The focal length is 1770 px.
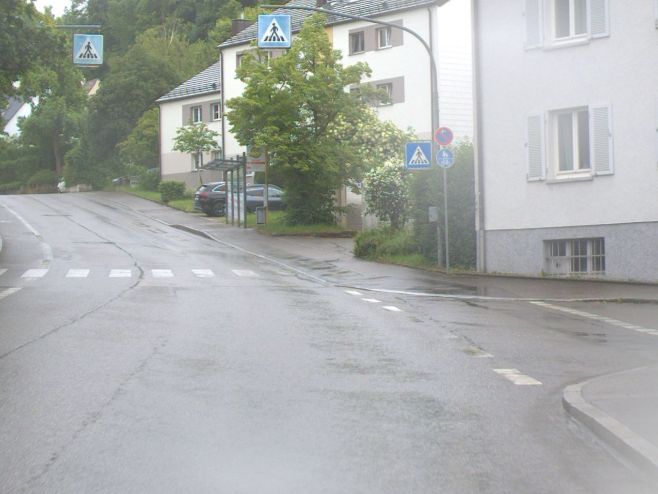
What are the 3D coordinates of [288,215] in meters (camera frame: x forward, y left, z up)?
(73.73, 1.70, 1.28)

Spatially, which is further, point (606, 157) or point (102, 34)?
point (102, 34)

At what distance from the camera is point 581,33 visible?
39954 millimetres

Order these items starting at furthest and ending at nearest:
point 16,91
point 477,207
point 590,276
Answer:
1. point 16,91
2. point 477,207
3. point 590,276

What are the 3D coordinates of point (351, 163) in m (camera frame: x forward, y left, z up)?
(66.10, -0.83, 3.09)

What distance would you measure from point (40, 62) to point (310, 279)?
33.0ft

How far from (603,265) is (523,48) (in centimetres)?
506

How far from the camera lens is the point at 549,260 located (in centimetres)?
3713

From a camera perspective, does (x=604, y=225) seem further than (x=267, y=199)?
No

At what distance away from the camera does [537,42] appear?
37354 millimetres

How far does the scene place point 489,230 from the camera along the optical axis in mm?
38839

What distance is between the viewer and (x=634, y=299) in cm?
3006

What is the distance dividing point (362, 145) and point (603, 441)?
55.3 meters

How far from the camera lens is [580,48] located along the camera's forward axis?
36.4 m

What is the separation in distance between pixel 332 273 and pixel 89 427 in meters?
28.0

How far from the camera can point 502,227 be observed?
38219mm

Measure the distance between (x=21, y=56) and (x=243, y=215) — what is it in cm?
3293

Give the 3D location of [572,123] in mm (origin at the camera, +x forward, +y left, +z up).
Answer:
(36795, -5089, 2563)

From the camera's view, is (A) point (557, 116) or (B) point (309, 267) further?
(B) point (309, 267)

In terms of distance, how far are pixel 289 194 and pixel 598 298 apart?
49.9 m

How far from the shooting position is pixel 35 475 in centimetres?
1013

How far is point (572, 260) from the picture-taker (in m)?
36.8

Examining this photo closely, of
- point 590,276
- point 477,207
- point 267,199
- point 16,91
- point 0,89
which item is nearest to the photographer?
point 590,276
